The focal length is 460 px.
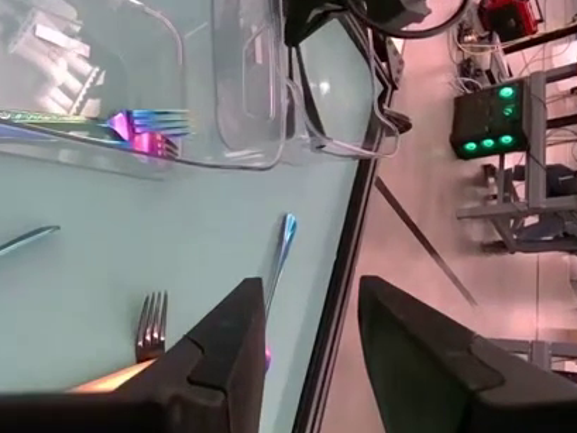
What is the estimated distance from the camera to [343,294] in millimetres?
553

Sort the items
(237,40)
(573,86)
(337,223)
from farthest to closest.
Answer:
1. (573,86)
2. (337,223)
3. (237,40)

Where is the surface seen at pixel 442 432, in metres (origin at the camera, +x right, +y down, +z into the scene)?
(0.022, 0.031, 0.066)

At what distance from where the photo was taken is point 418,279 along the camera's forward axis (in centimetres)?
278.1

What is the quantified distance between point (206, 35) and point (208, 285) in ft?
0.779

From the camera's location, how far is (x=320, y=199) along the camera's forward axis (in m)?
0.563

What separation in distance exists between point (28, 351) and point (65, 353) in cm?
2.5

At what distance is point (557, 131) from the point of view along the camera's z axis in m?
3.457

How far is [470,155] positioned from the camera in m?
3.529

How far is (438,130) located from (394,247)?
112.6 centimetres

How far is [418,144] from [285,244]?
266.8 centimetres

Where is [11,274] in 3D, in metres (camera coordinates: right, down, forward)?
(-0.177, 0.037, 0.282)

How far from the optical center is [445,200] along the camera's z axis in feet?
10.622

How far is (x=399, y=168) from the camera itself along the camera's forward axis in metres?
2.744

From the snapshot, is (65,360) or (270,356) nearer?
(65,360)

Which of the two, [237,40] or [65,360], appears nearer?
[65,360]

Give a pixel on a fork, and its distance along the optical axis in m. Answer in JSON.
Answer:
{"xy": [148, 325], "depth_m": 0.356}

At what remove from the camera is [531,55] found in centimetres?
398.4
